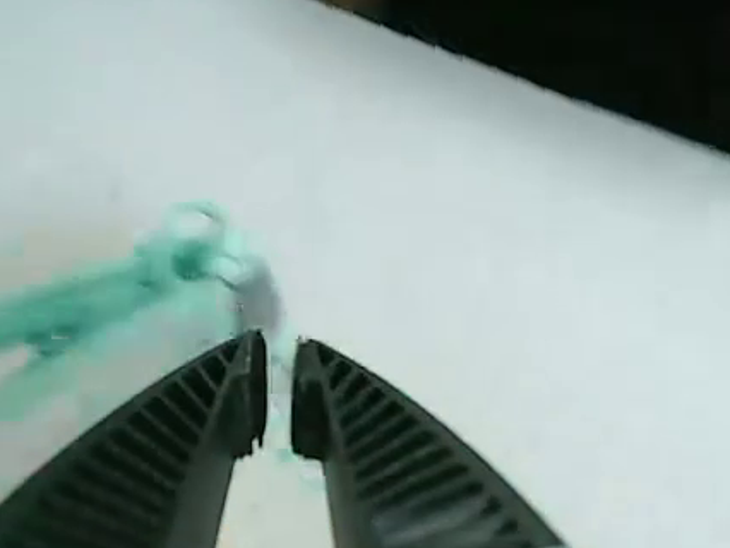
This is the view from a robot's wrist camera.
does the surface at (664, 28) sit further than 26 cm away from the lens Yes.
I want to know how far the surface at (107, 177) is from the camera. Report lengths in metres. About 0.431 m.
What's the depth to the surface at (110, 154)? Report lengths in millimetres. About 440 mm.
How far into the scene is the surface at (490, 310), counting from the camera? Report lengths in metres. About 0.411 m.
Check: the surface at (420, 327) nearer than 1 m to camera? Yes.
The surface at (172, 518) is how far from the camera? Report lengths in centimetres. About 9.1 cm.
